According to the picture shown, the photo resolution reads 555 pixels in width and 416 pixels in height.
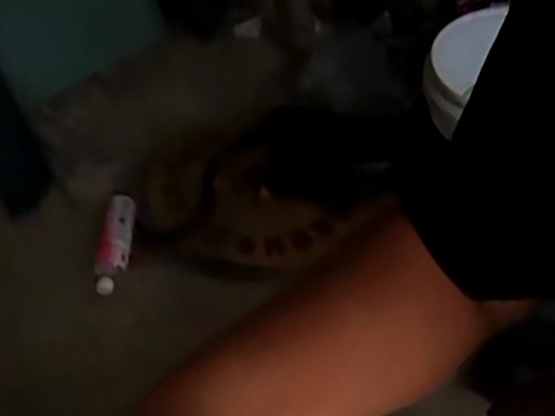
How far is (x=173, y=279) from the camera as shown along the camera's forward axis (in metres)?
1.491

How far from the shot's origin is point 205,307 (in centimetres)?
145.4

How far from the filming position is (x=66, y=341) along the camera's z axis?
146.3 cm

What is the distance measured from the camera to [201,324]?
145.1 centimetres

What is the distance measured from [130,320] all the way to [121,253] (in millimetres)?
142

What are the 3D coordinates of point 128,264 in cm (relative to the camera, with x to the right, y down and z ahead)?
(-30.6, 11.6, 150.4)

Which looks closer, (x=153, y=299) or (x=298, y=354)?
(x=298, y=354)

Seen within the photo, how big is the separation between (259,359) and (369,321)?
0.217 feet

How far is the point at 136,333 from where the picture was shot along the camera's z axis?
143.1 centimetres

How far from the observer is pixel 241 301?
147.7 centimetres

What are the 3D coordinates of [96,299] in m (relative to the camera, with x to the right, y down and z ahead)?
(-0.362, 0.185, 1.474)

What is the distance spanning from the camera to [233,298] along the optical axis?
1.467 m

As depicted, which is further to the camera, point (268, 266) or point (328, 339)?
point (268, 266)

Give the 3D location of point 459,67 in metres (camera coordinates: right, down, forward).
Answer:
(0.340, -0.263, 1.340)

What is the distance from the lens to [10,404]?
4.848 ft

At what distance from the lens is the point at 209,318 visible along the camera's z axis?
145.5cm

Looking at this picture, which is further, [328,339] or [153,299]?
[153,299]

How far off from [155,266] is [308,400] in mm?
1180

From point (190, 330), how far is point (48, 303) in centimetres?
28.2

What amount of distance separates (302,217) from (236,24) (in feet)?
3.099

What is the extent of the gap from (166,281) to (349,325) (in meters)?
1.152
